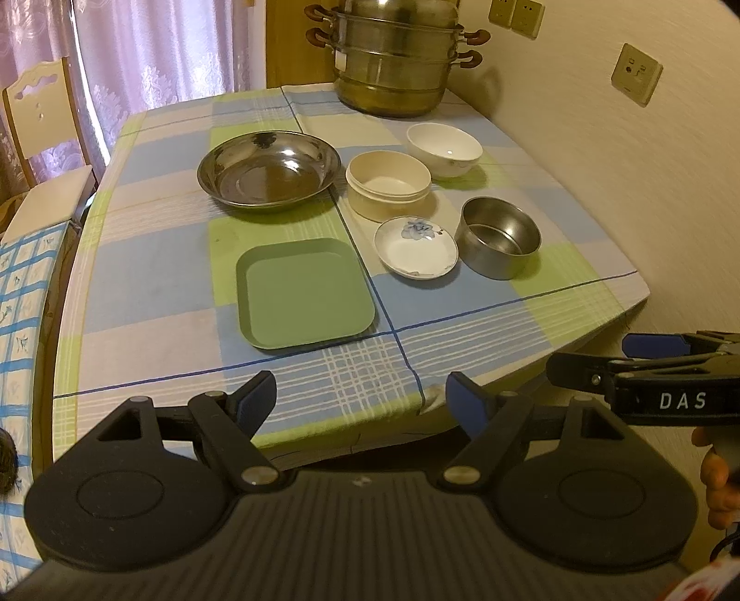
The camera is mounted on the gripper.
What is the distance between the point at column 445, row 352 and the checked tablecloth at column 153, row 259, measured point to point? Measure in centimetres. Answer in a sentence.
The Euclidean distance from the point at column 445, row 352 to the checked tablecloth at column 153, row 259 measures 37.3 centimetres.

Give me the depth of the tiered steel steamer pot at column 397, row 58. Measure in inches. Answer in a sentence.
In this image, the depth of the tiered steel steamer pot at column 397, row 58 is roughly 21.8 inches.

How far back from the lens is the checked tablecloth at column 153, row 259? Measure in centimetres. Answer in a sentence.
The camera is separated from the checked tablecloth at column 153, row 259 by 38.5 centimetres.

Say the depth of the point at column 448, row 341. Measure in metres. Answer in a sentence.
The distance between the lens and the point at column 448, row 341 is 0.361 metres.

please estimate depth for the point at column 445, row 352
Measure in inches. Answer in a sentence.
The camera sees the point at column 445, row 352 at a depth of 13.8 inches.

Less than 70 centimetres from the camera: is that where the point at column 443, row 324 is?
yep

